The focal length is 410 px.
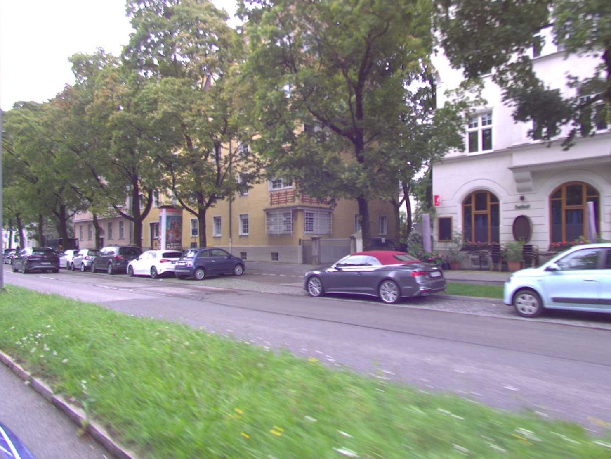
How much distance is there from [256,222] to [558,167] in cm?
2050

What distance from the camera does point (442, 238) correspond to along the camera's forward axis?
20231 mm

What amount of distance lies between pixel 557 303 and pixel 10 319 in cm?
987

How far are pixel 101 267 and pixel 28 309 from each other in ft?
65.2

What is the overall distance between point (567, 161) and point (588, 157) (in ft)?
2.33

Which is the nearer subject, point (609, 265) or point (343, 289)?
point (609, 265)

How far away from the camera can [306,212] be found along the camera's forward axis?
28461 millimetres

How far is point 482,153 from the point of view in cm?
1906

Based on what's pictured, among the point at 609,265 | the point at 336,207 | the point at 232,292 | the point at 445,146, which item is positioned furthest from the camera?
the point at 336,207

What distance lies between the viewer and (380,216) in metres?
34.7

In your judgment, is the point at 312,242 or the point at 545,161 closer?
the point at 545,161

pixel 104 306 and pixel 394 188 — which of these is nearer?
pixel 104 306

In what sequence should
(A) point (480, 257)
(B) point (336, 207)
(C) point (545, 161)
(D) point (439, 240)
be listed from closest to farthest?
(C) point (545, 161) < (A) point (480, 257) < (D) point (439, 240) < (B) point (336, 207)

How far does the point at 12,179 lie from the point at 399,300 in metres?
37.1

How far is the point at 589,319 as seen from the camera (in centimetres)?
809

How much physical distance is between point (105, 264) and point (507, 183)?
22.6 meters

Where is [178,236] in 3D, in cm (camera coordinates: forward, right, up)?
(2606, -784, -43)

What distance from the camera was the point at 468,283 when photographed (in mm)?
14661

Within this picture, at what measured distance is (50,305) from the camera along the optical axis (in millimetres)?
7962

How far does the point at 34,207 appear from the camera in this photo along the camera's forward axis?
40306 mm

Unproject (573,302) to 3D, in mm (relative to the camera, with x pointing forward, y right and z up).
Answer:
(7866, 5358, -1408)

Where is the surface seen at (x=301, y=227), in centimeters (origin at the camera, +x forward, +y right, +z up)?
(2805, -23, 12)

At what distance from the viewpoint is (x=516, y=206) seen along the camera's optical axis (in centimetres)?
1777
